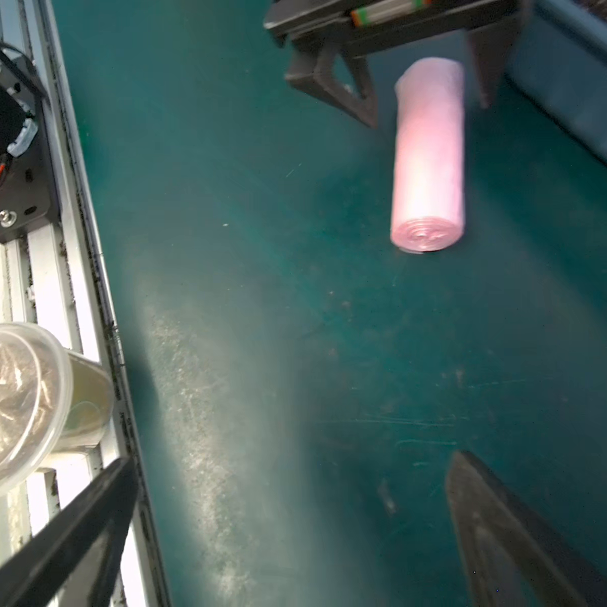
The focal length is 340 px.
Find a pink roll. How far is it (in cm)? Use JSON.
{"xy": [427, 180], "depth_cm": 21.4}
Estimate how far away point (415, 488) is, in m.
0.186
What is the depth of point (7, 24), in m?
0.390
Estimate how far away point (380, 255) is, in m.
0.236
